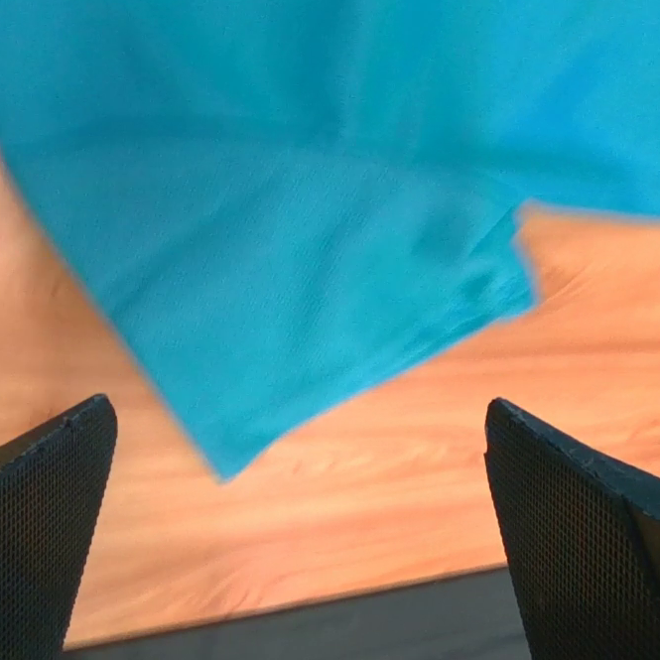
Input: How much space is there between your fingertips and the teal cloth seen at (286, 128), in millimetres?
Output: 105
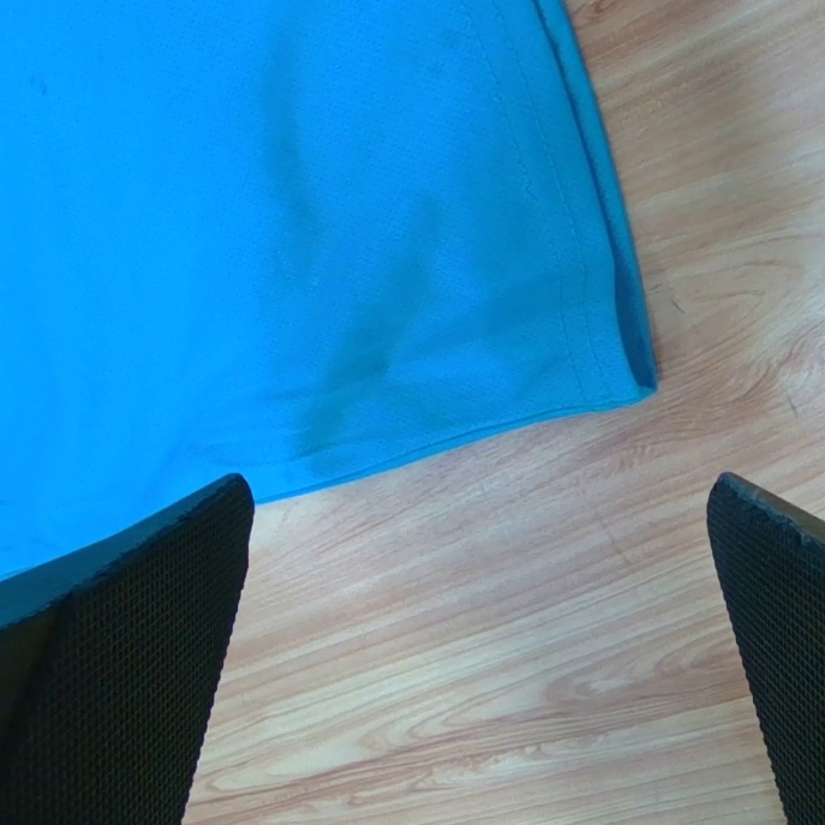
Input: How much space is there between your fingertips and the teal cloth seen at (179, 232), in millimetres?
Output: 144
